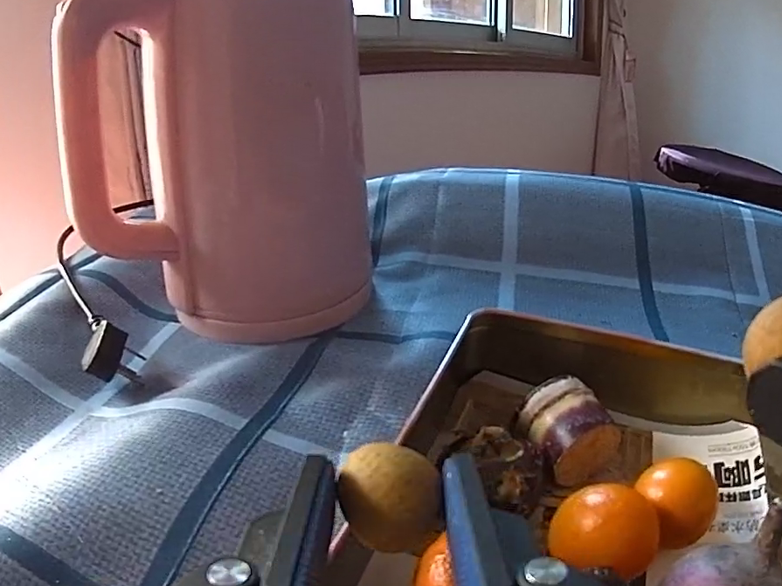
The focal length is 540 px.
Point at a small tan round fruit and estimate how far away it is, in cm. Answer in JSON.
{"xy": [387, 508], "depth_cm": 11.2}
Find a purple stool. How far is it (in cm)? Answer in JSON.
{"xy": [723, 172], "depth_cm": 165.2}
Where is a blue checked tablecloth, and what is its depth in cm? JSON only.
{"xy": [11, 491], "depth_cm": 17.5}
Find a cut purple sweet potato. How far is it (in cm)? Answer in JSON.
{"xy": [570, 430], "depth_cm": 19.5}
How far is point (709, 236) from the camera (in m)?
0.367
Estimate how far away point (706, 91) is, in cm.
198.0
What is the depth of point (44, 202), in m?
0.804
